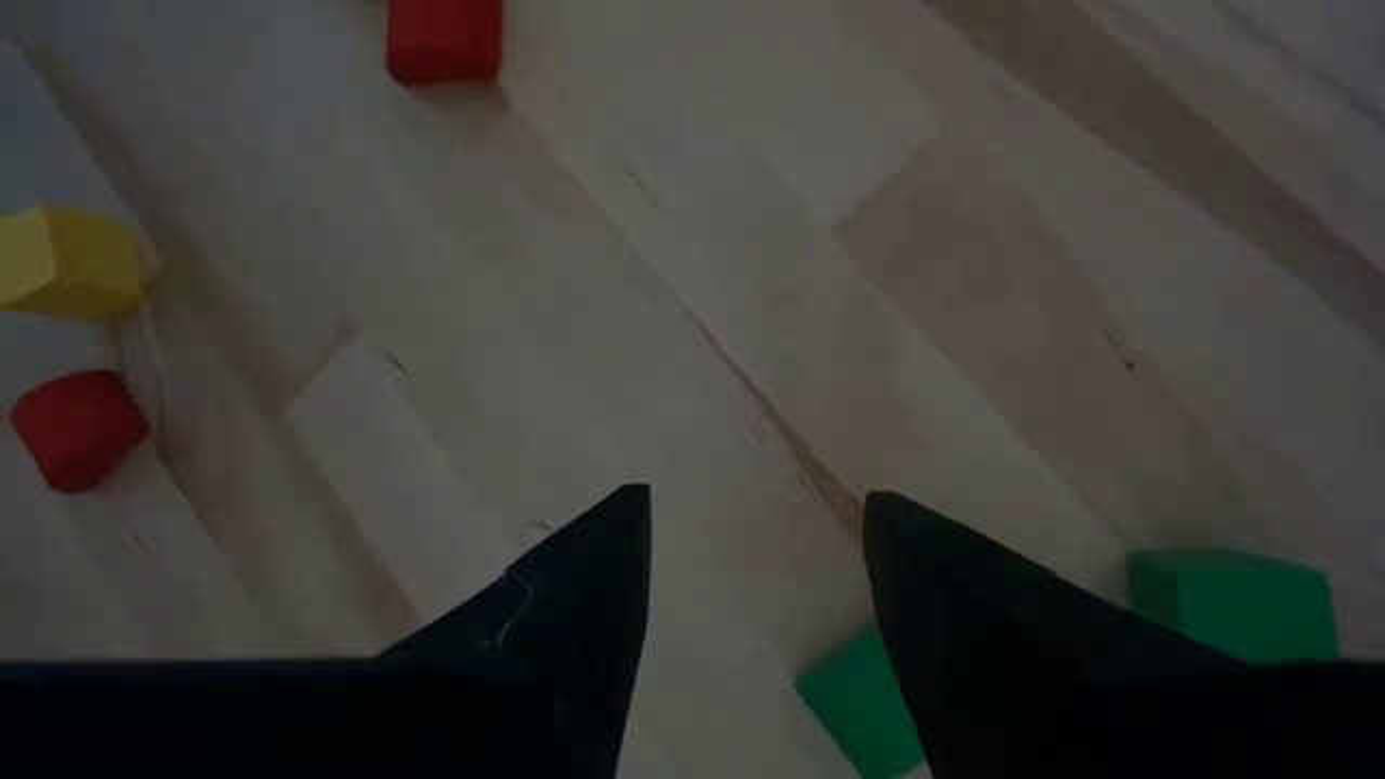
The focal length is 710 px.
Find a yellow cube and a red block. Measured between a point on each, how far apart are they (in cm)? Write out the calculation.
Yellow cube: at (70, 249), depth ≈ 24.6 cm
Red block: at (78, 423), depth ≈ 24.9 cm
Gap across the image ≈ 6.1 cm
Depth gap = 24.9 - 24.6 = 0.3 cm
Total distance = √(gap across the image² + depth gap²) = √(6.1² + 0.3²) = 6.1 cm
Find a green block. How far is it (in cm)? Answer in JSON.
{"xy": [1243, 602], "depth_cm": 15.5}
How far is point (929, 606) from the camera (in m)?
0.083
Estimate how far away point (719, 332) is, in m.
0.216
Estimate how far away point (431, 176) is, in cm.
24.3
